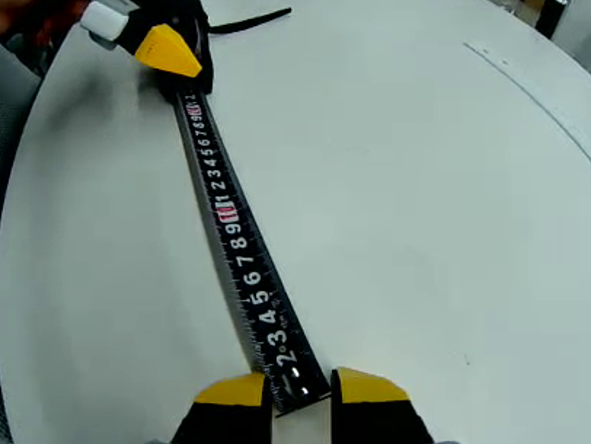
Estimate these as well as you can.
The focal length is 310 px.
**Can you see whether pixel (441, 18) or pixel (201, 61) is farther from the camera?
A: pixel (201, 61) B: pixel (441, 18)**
B: pixel (441, 18)

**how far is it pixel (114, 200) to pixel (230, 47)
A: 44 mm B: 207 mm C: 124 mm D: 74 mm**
B: 207 mm

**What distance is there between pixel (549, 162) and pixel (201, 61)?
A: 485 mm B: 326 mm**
B: 326 mm

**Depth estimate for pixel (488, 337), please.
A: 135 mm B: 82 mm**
A: 135 mm

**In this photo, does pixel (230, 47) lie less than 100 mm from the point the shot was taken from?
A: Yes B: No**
B: No

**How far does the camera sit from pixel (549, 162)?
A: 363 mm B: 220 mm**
B: 220 mm

